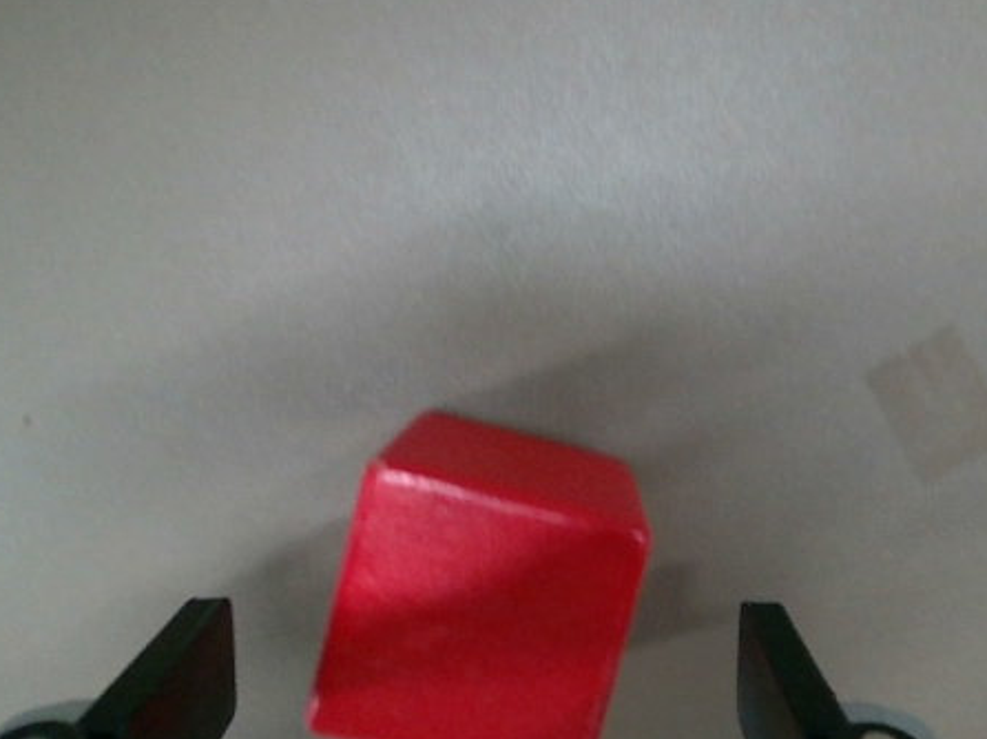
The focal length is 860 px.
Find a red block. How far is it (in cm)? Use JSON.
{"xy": [499, 543], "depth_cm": 14.6}
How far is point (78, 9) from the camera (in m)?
0.187
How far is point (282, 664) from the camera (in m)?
0.192
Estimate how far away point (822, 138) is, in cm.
18.7
